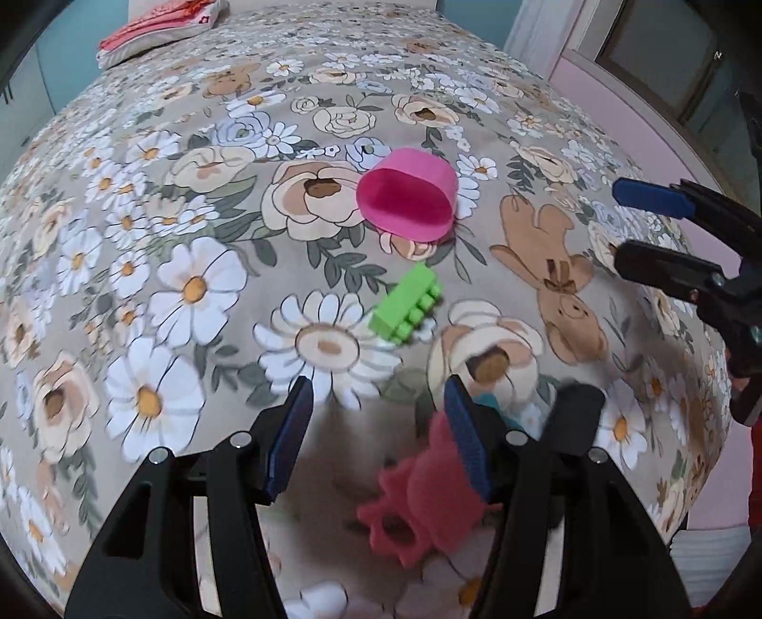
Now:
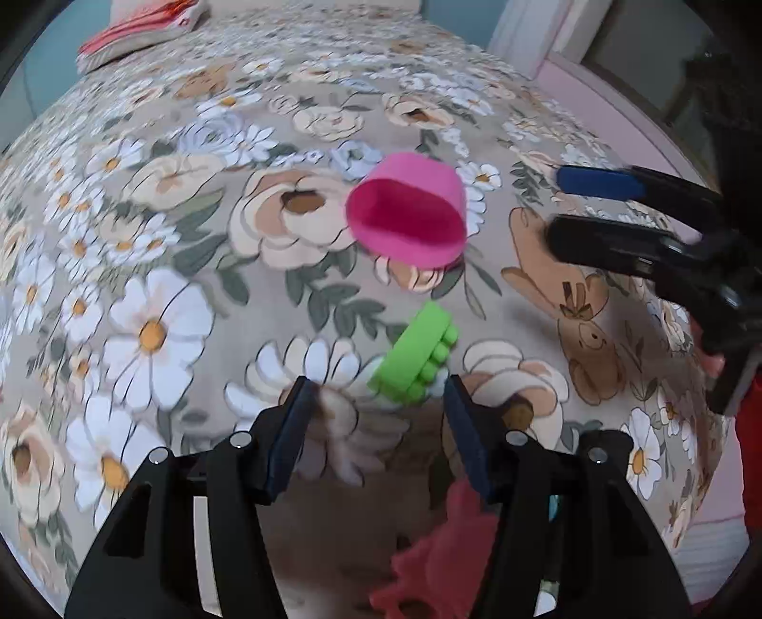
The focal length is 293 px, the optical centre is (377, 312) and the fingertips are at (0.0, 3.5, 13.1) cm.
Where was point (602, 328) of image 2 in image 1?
[585, 302]
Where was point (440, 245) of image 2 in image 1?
[434, 224]
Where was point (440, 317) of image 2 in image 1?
[427, 276]
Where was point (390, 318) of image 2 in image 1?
[390, 279]
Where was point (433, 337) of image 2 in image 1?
[420, 290]
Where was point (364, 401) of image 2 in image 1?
[365, 340]
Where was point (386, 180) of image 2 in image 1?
[389, 170]
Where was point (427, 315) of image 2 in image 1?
[416, 273]
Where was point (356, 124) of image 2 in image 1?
[369, 123]
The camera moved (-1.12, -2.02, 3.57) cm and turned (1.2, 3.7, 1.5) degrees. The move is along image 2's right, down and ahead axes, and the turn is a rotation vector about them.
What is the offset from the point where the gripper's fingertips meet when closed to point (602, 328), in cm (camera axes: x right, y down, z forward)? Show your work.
In image 1: (585, 302)
Lens distortion: too large to triangulate
Depth: about 17.0 cm
Right of the camera: about 16.7 cm
Down from the camera: about 1.2 cm
From the fingertips = (right, down, depth) - fingertips = (16.7, 1.2, 17.0) - (0.0, 3.5, 13.1) = (16.7, -2.3, 3.9) cm
Is that point where the fingertips would close? no
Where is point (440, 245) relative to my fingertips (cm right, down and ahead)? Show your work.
In image 1: (434, 224)
Lens distortion: small
Corrected for the turn = (434, 224) rotated by (-1.2, -3.7, -1.5) degrees = (412, 230)
Disparity in x = 412 - 440 = -28 px
Pixels from centre = 412 - 377 = 35 px
Depth = (focal length * move right - pixels from centre * move ahead) / disparity = (293 * (-1.12) - 35 * 3.57) / (-28) = (-328.16 - 124.95) / (-28) = -453.11 / (-28) = 16.2 cm
Right of the camera: about 3.6 cm
Down from the camera: about -3.8 cm
From the fingertips = (right, down, depth) - fingertips = (3.6, -3.8, 16.2) - (0.0, 3.5, 13.1) = (3.6, -7.3, 3.1) cm
Is that point where the fingertips would close? no
